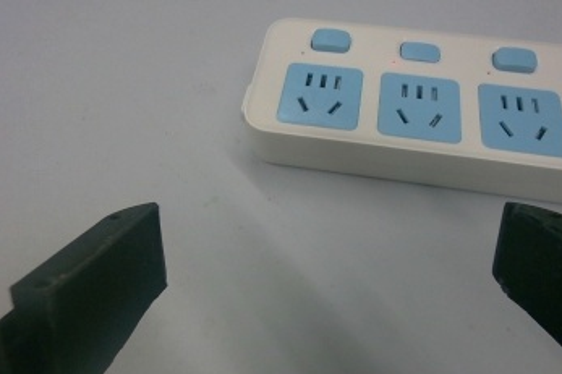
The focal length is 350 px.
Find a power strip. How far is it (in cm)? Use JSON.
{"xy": [441, 110], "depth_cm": 14.7}
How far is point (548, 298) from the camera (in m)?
0.078
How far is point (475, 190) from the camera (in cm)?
16.0
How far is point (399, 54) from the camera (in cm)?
16.2
